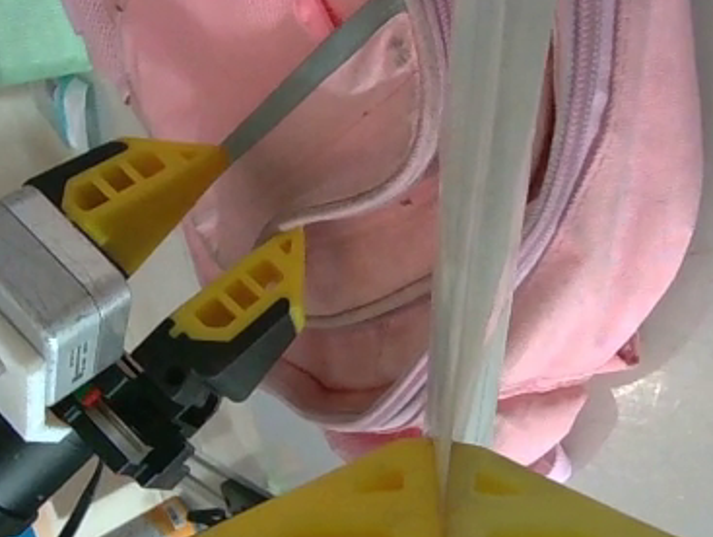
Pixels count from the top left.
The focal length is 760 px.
(1) What's the as-the-crow-flies distance from the surface at [560, 131] to the surface at [692, 125]?
Solution: approx 4.0 centimetres
(2) Please tell me whether the surface at [418, 191] or the surface at [560, 131] is farther from the camera.
Solution: The surface at [418, 191] is deeper.
(3) Need depth of the surface at [222, 419] from the camera.
Solution: Estimated at 64.7 centimetres.
(4) The surface at [311, 522] vs the surface at [692, 125]: is the first one farther from the camera? Write 1 for yes and 0 for no.
Solution: 0
